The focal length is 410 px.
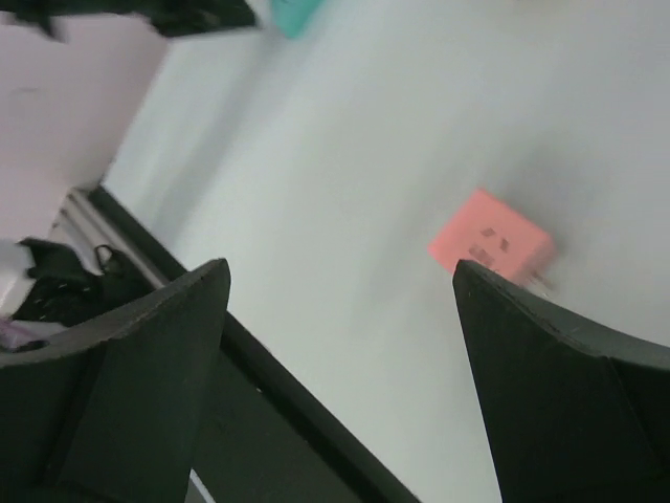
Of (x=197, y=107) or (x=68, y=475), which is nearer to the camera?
(x=68, y=475)

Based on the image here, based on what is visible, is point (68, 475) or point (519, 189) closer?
point (68, 475)

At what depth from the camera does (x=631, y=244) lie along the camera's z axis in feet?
0.937

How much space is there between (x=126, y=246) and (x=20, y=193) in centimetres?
18.9

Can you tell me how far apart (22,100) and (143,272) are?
31.4 centimetres

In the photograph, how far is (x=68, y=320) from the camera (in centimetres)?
45.6

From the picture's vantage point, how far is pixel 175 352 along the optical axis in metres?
0.108

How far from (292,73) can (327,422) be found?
1.421 feet

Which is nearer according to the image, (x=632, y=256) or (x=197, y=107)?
(x=632, y=256)

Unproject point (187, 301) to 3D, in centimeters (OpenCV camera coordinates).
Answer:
(-4.3, 1.3, 11.5)

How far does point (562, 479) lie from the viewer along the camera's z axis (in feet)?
0.273

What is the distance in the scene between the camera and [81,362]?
72 millimetres

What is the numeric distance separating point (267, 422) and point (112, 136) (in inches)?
21.97

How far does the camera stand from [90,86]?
0.640 meters

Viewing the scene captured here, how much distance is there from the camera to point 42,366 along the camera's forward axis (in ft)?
0.205

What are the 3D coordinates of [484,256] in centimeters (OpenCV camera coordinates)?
(10.3, 0.1, 29.2)

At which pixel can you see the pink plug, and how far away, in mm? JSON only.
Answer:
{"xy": [492, 246], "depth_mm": 291}

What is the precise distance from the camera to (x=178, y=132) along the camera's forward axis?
0.664 m
